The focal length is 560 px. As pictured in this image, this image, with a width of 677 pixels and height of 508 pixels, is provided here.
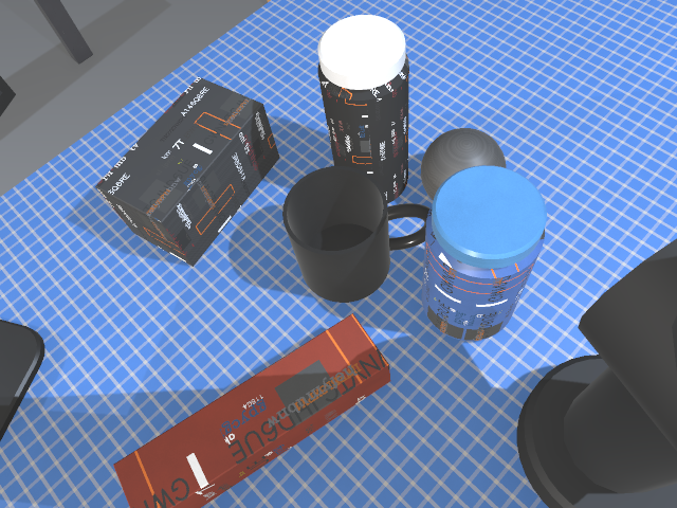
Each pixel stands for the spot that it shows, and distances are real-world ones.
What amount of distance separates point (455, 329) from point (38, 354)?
0.320m

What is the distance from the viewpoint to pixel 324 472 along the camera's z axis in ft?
1.246

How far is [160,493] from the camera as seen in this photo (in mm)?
345

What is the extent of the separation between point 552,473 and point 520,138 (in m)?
0.288

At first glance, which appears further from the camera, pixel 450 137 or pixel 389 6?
pixel 389 6

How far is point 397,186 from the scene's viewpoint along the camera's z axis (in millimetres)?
460

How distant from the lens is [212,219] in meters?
0.462

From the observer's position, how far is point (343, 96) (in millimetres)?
365

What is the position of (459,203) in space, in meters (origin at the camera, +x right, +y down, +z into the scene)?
(0.069, -0.029, 0.319)

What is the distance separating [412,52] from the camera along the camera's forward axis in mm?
563

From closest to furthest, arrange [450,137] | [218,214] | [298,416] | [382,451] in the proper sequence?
[298,416] → [382,451] → [450,137] → [218,214]

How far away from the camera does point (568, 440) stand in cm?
33.3

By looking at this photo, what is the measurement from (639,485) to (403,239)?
0.723ft

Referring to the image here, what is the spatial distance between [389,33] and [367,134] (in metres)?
0.068

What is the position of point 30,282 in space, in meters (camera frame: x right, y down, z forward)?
(-0.264, 0.024, 0.478)

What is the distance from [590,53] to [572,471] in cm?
39.6

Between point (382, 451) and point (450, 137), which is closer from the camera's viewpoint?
point (382, 451)

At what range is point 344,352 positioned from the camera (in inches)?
14.81

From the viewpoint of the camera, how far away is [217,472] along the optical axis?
348 millimetres

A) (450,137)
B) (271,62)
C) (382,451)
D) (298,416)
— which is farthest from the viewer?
(271,62)

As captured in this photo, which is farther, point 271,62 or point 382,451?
point 271,62

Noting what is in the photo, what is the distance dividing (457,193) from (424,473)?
18.9 cm

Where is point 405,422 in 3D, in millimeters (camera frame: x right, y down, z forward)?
(47, 118, 390)
